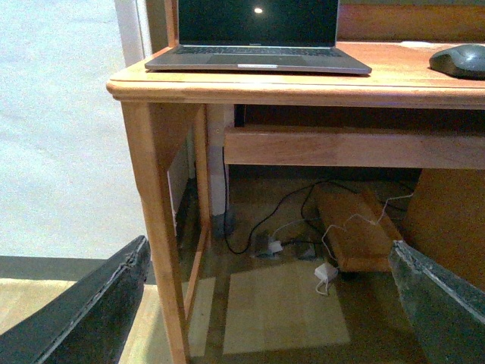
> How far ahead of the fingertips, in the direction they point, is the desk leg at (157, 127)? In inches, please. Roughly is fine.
13 in
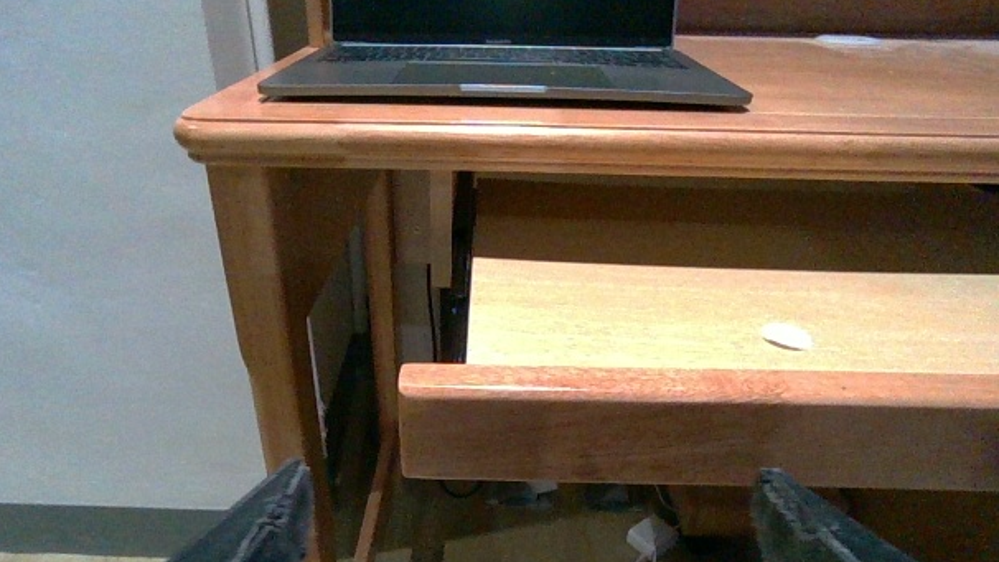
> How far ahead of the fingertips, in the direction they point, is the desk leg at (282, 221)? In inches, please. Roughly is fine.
13 in
